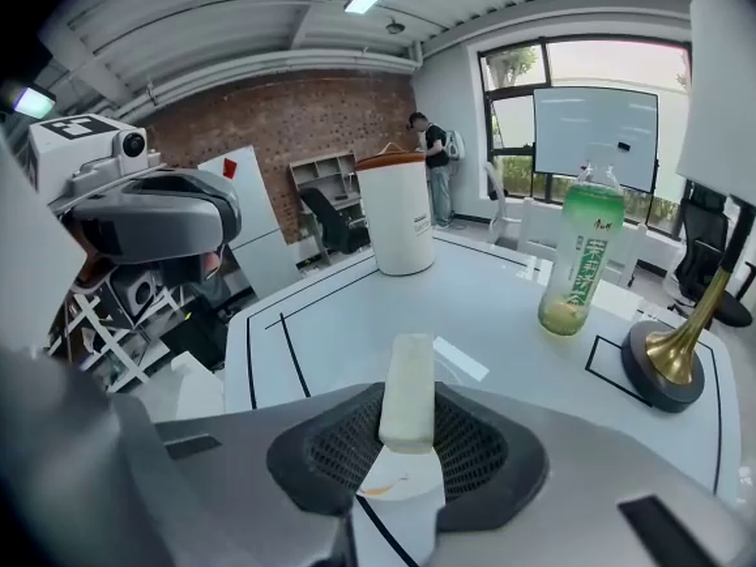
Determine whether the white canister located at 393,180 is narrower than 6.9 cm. No.
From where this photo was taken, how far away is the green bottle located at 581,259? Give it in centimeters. 15.9 cm.
